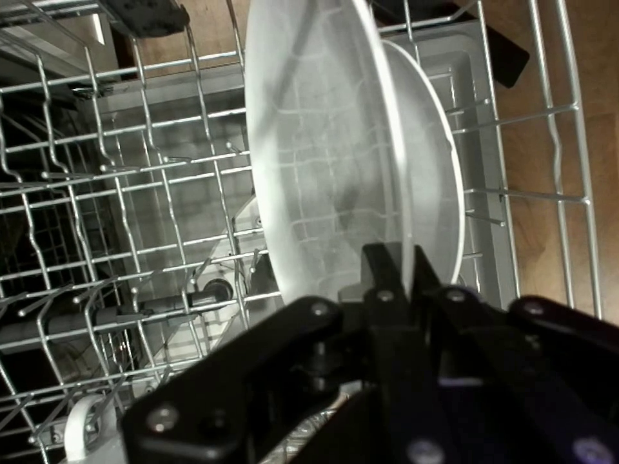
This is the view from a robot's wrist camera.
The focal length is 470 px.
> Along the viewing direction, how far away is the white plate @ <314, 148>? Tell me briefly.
I'd say 0.234 metres.
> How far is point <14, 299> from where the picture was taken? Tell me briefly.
About 0.415 metres.
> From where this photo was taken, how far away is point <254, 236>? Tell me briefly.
0.468 metres from the camera.
